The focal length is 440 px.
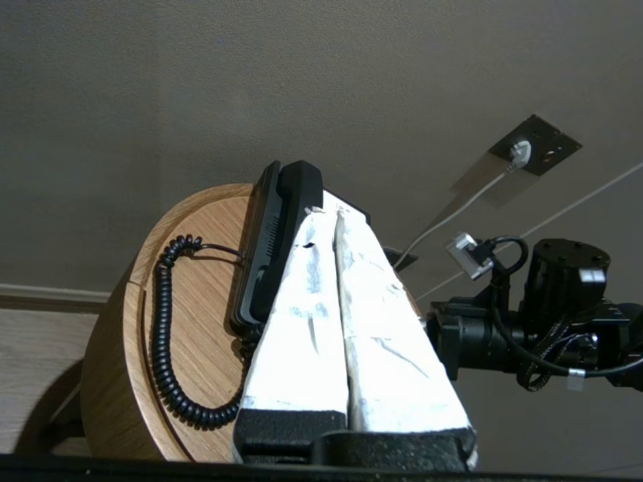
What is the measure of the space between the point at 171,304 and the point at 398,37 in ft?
1.278

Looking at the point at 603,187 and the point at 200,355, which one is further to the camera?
the point at 603,187

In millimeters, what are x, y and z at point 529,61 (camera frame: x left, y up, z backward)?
(-277, 239, -605)

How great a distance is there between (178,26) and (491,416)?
1.102 m

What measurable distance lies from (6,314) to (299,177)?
651 millimetres

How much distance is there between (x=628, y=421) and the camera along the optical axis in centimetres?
88.8

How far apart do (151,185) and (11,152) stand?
170mm

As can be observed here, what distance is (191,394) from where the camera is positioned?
0.368 metres

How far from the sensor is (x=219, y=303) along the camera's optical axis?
0.434 meters

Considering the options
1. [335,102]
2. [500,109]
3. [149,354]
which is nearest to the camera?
[149,354]

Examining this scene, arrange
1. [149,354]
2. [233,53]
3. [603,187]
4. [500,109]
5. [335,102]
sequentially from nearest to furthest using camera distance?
[149,354]
[233,53]
[335,102]
[500,109]
[603,187]

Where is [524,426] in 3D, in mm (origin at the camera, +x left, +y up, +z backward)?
(-474, -436, -1050)

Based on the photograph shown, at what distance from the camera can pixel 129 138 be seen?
1.724 feet

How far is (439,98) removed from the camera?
620 millimetres

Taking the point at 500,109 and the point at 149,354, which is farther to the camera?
the point at 500,109

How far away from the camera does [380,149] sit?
68.4cm

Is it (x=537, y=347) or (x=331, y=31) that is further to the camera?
(x=331, y=31)

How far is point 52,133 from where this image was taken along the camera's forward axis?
48.8cm

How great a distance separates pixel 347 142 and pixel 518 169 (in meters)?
0.375

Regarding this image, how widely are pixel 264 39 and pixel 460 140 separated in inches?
14.96

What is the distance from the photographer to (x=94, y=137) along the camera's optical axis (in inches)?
20.02

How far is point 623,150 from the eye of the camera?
87.5cm

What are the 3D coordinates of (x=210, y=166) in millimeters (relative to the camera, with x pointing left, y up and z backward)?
(155, 105, -607)
